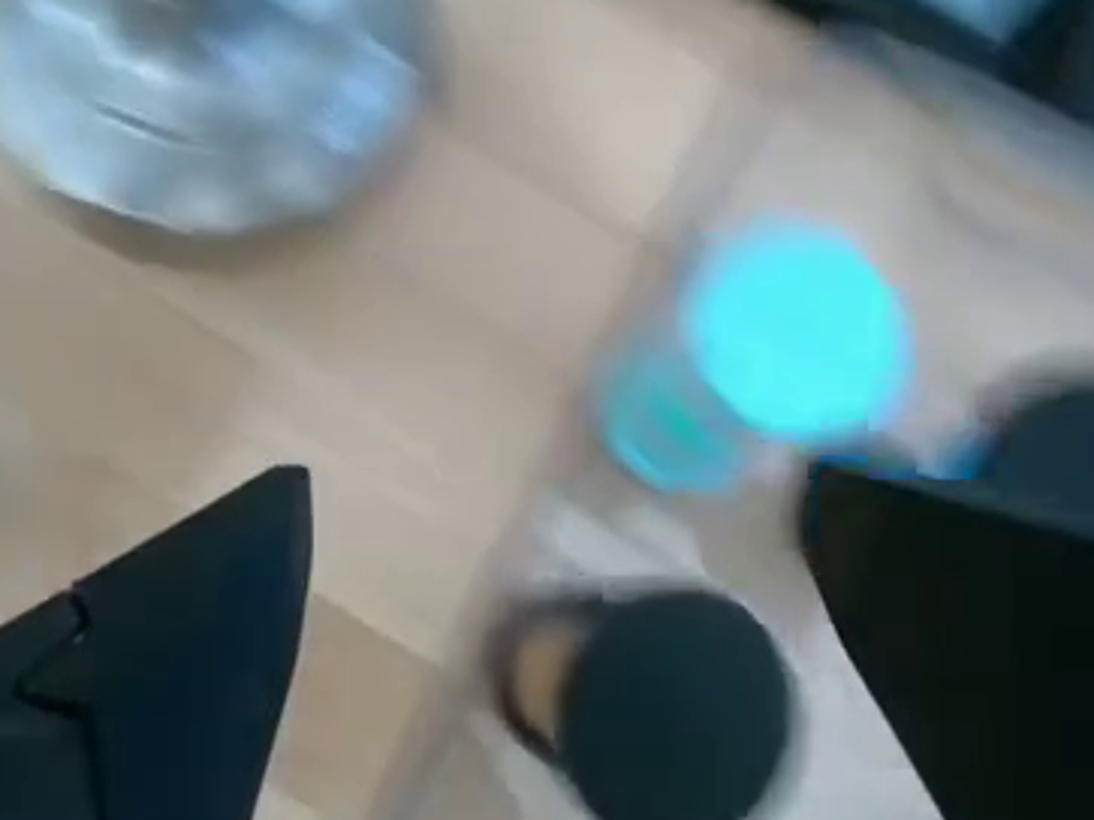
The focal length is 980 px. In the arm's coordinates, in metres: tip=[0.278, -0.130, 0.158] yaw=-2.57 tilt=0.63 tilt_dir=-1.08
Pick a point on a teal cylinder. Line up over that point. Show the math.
Teal cylinder: pixel (770, 348)
Going straight down, the gripper lands at: (482, 573)
Error right in the image ~ 0.052 m
Error up in the image ~ 0.039 m
Image right, in the arm's axes = (cos(yaw), sin(yaw)) = (cos(-2.57), sin(-2.57)) = (-0.841, -0.541)
Image up, in the arm's axes = (-sin(yaw), cos(yaw)) = (0.541, -0.841)
Move = error right * image right + error up * image up = 0.052 * (-0.841, -0.541) + 0.039 * (0.541, -0.841) = (-0.023, -0.061) m
Goal = tip + move = (0.278, -0.130) + (-0.023, -0.061) = (0.255, -0.191) m
Length of the move = sqrt((-0.023)**2 + (-0.061)**2) = 0.065 m
Lined up already (within 0.02 m)? 0.065 >= 0.02, so no
